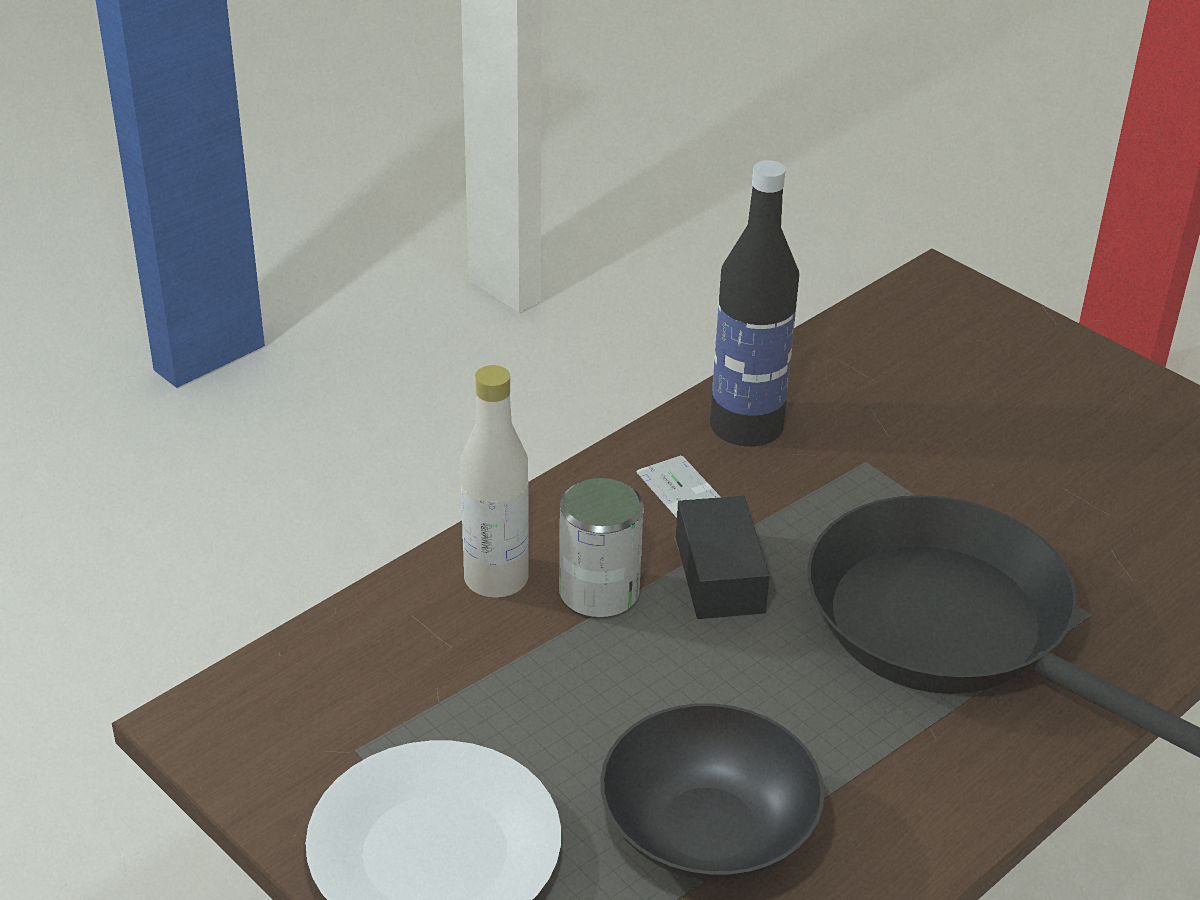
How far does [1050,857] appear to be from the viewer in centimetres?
231.8

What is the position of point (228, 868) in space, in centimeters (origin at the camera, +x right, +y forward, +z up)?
(-44.9, 227.9, -50.6)

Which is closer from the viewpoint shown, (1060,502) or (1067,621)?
(1067,621)

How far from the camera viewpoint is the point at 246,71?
152.39 inches

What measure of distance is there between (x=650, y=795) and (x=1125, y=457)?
67.6 centimetres

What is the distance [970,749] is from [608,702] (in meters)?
0.310

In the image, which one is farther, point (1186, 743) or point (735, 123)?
point (735, 123)

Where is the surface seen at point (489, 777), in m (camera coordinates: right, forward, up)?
(-0.090, 1.543, -0.268)

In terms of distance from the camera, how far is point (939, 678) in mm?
1608

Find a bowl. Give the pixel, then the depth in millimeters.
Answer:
[712,790], 1550 millimeters

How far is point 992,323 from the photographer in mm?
2094

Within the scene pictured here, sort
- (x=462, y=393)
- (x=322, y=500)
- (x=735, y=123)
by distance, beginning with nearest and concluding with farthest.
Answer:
(x=322, y=500) → (x=462, y=393) → (x=735, y=123)

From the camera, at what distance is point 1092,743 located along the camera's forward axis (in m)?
1.606

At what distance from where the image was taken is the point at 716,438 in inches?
75.71

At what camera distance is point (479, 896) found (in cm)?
146.0

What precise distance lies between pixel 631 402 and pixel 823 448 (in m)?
1.125

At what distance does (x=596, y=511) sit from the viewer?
1.659 metres

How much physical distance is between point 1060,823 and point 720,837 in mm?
291
